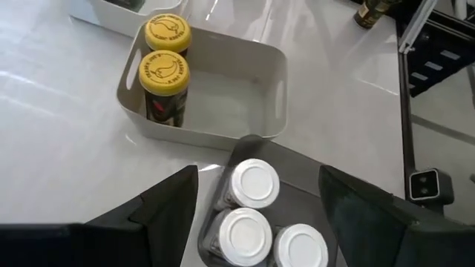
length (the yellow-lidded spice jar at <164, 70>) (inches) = 3.4
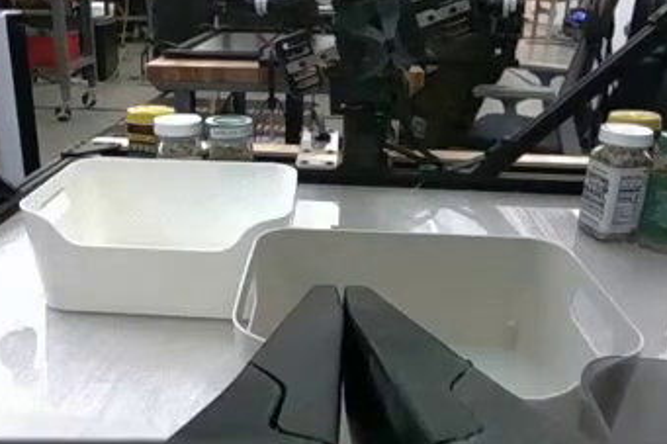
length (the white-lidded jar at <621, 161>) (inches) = 4.4
